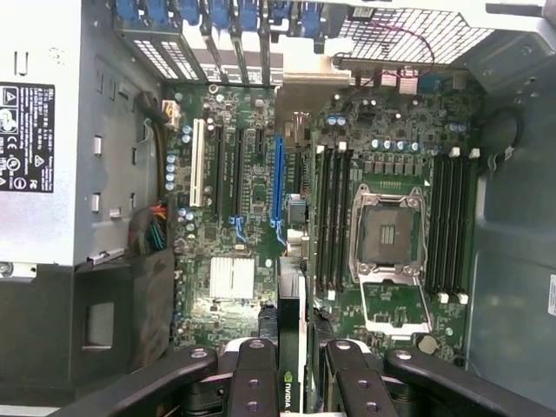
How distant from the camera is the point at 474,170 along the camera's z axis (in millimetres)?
352

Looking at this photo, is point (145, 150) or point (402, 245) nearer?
point (145, 150)

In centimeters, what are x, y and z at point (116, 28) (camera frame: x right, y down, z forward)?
(-11.2, -12.9, 23.7)

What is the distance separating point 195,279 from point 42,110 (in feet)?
0.679

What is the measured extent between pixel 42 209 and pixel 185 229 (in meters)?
0.155

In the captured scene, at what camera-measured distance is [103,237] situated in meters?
0.243

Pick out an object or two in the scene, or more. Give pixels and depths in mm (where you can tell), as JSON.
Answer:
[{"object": "processor socket", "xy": [387, 235], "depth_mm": 352}, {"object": "gpu", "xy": [288, 393]}]

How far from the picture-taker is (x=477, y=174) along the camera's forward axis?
35.3 cm

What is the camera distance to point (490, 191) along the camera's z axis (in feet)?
1.108

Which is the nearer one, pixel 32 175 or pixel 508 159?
pixel 32 175

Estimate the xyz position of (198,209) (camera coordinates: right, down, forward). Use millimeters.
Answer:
(-80, -3, 349)

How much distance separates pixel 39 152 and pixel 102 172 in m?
0.041

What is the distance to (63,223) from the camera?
0.205 metres

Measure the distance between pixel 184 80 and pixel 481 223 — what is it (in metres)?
0.332

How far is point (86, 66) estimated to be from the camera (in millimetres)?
210

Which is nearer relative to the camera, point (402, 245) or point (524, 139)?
point (524, 139)

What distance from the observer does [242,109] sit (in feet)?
1.138

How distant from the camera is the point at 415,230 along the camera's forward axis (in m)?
0.354
